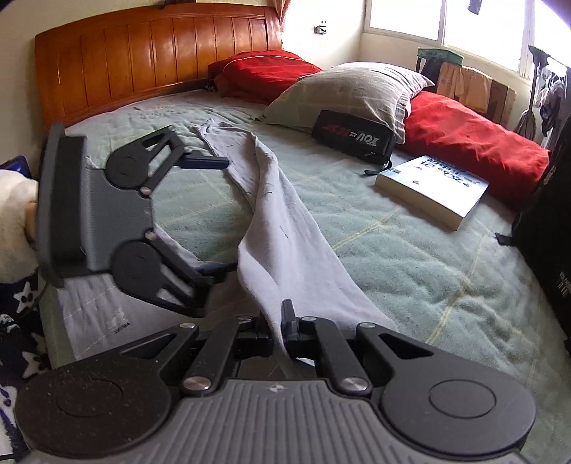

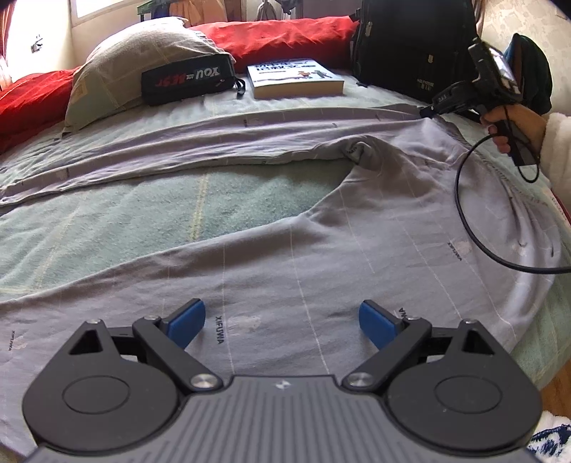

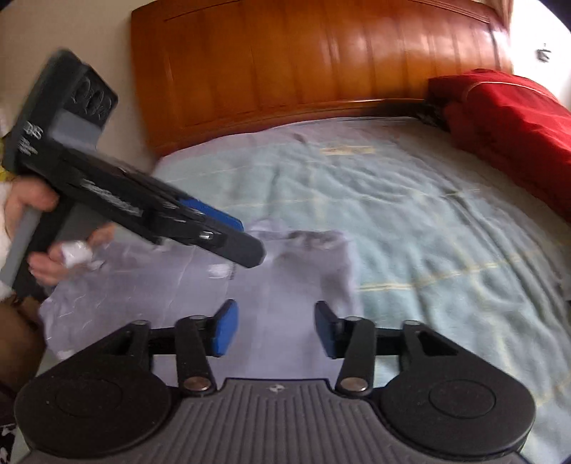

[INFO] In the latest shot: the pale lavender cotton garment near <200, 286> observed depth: 10.2 in.
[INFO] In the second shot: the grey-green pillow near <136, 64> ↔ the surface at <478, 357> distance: 28.5 in.
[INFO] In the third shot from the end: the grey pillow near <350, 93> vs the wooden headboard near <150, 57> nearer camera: The grey pillow.
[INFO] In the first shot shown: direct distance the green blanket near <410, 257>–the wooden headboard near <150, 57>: 57.0 in.
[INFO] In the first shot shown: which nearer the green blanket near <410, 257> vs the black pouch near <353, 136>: The green blanket.
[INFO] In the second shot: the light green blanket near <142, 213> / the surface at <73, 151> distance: 12.6 in.
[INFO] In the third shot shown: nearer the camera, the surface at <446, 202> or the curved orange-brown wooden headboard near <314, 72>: The surface at <446, 202>.
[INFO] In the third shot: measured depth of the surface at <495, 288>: 8.0 in.
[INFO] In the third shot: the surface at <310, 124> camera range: 29.0 in.
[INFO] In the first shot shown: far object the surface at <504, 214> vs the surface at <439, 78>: The surface at <439, 78>.
